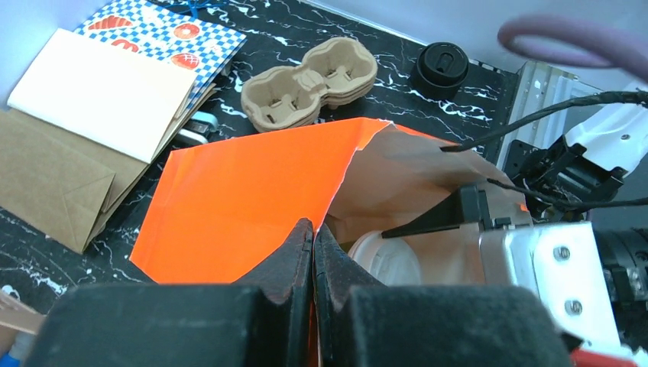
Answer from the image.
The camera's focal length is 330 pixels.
Q: The white lid located at [385, 256] is the destination. Which way should the orange paper bag located at [230, 185] be pushed: left or right?
A: right
Q: Is the black lid located at [439, 72] too wide to be grasped by fingers that can open only to 20 cm?
A: no
Q: Toward the white lid located at [385, 256], does the orange paper bag located at [230, 185] need to move up or down in the image?
A: down
Q: From the camera's point of view, does the black lid located at [439, 72] need to move closer or farther to get to the white lid located at [385, 256]?
A: closer
Q: If the robot picked up the black lid located at [439, 72], would it need to carry it left or right to reach the orange paper bag located at [230, 185]?
A: left
Q: For the black lid located at [439, 72] to reach the orange paper bag located at [230, 185], which depth direction relative to the camera is needed: farther or closer?
A: closer
Q: Relative to where the black lid located at [439, 72] is in the frame, is the orange paper bag located at [230, 185] up or down?
A: down
